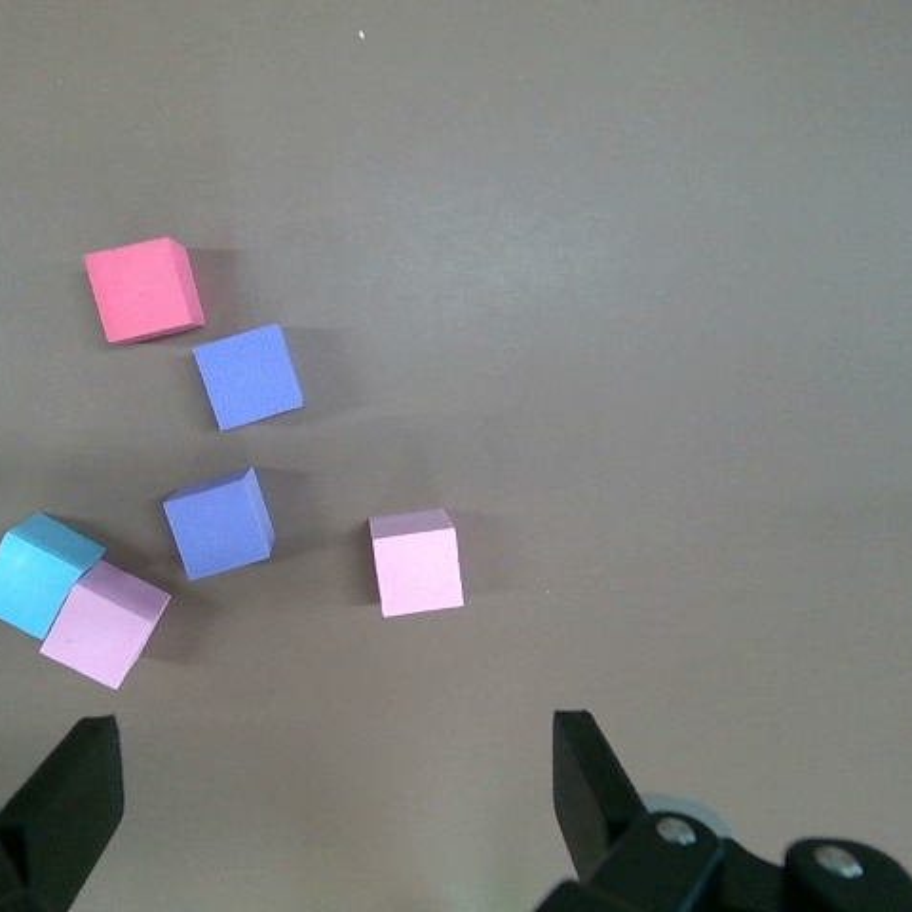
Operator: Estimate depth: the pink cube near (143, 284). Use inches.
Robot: About 20 in
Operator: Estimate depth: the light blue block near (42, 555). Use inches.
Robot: About 21 in
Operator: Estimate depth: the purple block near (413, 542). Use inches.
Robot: About 21 in
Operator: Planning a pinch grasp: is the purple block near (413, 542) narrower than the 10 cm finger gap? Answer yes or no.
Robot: Yes
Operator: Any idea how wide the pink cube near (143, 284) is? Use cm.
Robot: About 7 cm
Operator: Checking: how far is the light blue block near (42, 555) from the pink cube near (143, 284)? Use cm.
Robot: About 21 cm
